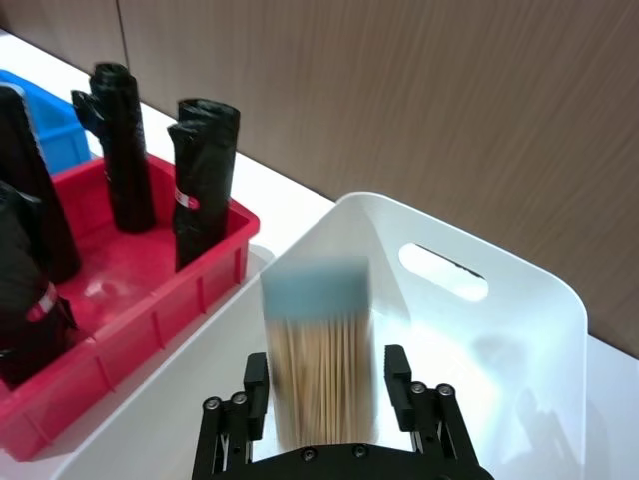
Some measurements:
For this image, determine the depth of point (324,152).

48.2 centimetres.

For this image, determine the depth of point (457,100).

36.7 centimetres.

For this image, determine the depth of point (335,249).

34.1 centimetres.

